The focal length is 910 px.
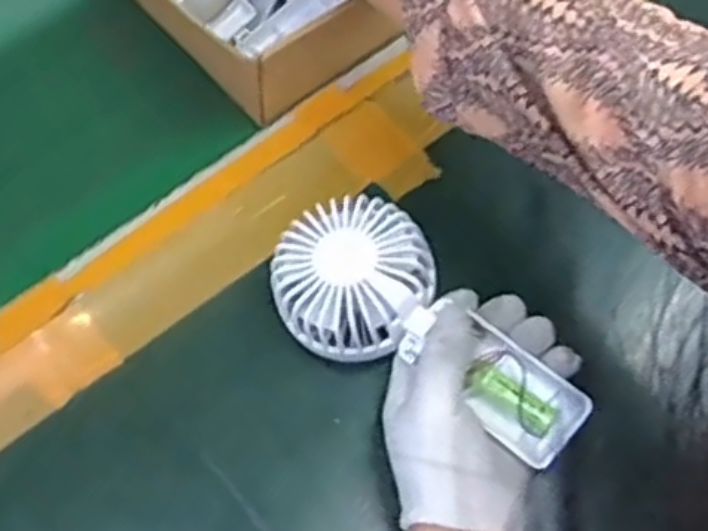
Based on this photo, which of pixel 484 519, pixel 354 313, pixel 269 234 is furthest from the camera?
pixel 269 234

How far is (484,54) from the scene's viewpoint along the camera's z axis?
445 millimetres

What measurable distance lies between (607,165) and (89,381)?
11.48 inches

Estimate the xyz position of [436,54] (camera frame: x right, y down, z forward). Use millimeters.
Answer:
(42, -109, 475)

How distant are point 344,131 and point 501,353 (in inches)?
7.27

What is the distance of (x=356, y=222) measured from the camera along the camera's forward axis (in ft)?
1.624

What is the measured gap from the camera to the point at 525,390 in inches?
18.37

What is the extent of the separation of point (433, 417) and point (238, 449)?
111mm

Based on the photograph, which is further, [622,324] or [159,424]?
[622,324]

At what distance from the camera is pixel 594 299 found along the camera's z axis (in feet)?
1.826

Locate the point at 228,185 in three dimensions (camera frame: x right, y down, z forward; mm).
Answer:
(-76, -49, 549)

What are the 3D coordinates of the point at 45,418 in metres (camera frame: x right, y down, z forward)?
(-0.169, 0.084, 0.486)

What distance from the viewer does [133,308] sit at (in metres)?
0.508

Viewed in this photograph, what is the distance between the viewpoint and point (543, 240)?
22.38 inches

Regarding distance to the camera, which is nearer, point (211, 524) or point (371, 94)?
point (211, 524)

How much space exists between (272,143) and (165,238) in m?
0.094

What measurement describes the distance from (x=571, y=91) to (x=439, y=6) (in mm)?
86

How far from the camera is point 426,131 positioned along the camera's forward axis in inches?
22.46

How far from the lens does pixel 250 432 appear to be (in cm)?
48.7

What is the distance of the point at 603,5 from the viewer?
40.9 centimetres

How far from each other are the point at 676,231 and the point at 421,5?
17.2 cm

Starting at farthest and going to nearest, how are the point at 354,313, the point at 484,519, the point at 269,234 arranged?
the point at 269,234
the point at 354,313
the point at 484,519

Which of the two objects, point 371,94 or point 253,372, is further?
point 371,94
